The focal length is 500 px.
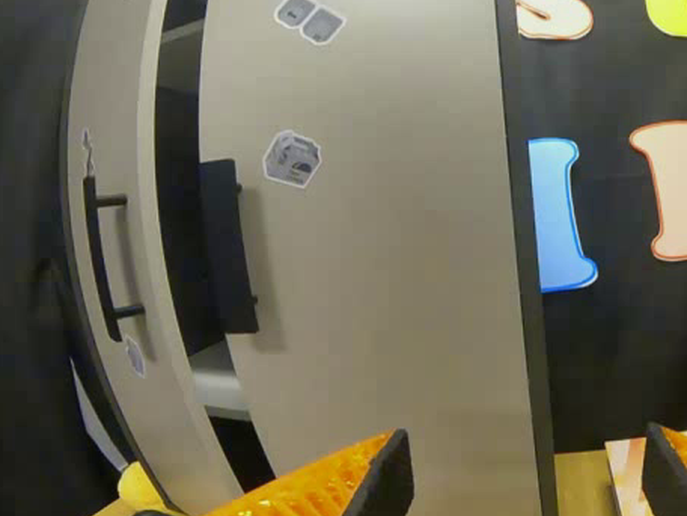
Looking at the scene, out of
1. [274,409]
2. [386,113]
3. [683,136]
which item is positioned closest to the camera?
[386,113]

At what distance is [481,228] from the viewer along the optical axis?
1.102 feet

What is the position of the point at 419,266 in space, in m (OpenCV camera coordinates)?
(0.055, 0.007, 0.347)

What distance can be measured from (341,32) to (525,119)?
0.16 m

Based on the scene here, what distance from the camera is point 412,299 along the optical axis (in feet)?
1.15

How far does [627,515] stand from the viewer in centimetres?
42.5

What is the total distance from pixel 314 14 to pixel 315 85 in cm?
6.6

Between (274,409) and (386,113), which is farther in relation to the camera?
(274,409)

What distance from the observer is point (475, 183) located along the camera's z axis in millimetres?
331

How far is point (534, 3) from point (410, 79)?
0.70m

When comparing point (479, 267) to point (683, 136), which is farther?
point (683, 136)

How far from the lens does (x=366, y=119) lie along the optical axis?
33.3 centimetres

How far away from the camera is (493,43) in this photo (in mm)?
311

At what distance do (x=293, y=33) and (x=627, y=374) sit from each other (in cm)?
85.8

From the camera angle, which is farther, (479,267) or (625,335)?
(625,335)

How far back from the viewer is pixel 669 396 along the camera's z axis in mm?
765

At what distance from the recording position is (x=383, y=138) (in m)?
0.33

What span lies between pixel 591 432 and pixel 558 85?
2.584ft

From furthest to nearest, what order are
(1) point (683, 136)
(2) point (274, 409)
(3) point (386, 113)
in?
1. (1) point (683, 136)
2. (2) point (274, 409)
3. (3) point (386, 113)

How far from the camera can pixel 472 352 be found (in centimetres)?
35.3

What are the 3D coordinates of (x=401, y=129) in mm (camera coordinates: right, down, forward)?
(38, -104, 331)

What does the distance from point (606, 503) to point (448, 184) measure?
621 mm

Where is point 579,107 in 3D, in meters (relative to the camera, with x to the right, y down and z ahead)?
(0.427, -0.326, 0.776)
